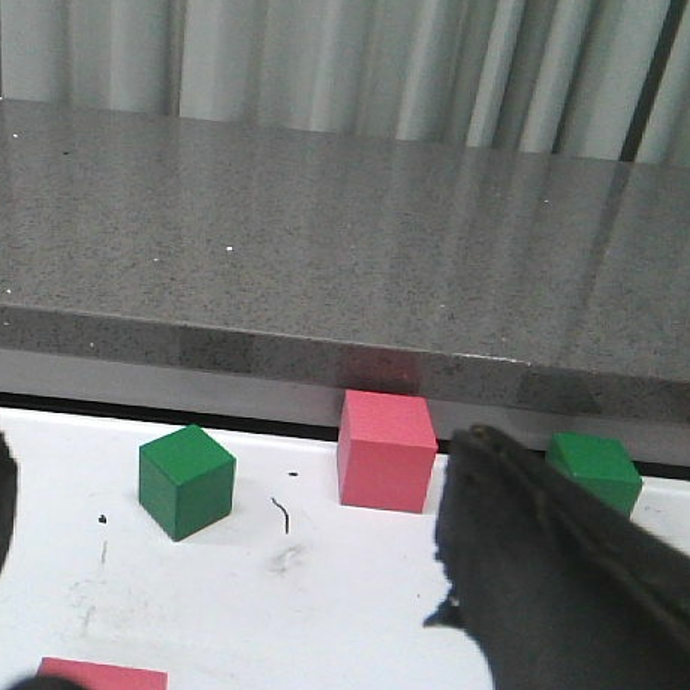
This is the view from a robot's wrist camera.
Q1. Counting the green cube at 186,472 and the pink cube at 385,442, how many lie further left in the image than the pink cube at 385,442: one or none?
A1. one

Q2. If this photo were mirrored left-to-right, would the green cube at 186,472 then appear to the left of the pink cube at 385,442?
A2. no

